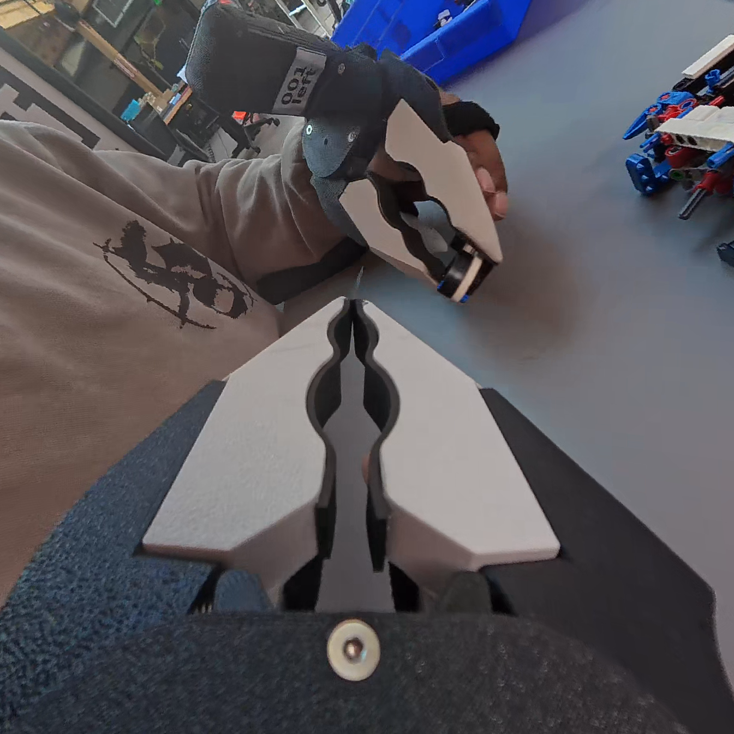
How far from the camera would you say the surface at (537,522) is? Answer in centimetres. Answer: Approximately 7.0 centimetres.
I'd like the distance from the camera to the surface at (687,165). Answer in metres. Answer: Roughly 0.200 metres.
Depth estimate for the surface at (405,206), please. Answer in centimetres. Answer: That's 27.8 centimetres.
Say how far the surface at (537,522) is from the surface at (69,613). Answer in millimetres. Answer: They're about 66 millimetres apart.
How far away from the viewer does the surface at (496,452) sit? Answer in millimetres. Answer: It's about 81 millimetres away.
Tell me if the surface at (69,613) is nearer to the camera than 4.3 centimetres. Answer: No
